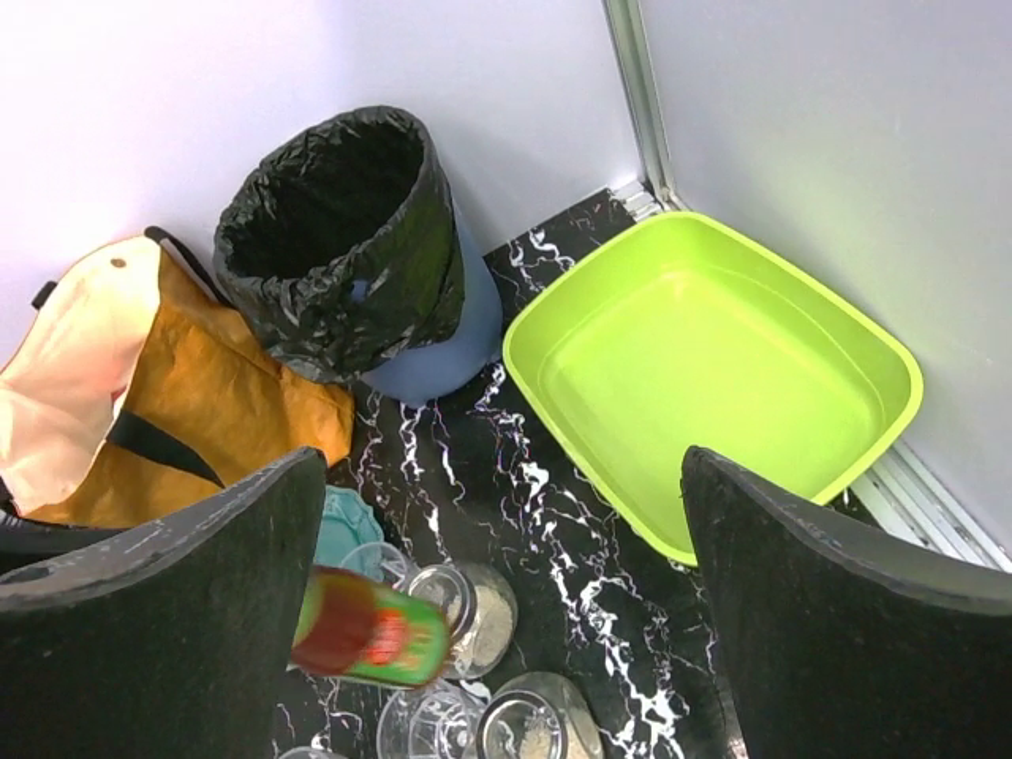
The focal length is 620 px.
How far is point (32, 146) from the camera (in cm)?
60.3
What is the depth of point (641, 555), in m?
0.594
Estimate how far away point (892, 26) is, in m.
0.365
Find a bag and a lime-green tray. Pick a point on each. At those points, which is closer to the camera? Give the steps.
Bag: at (339, 261), depth ≈ 52.7 cm
Lime-green tray: at (683, 339), depth ≈ 69.5 cm
Comparison: 52.7 < 69.5
Closer: bag
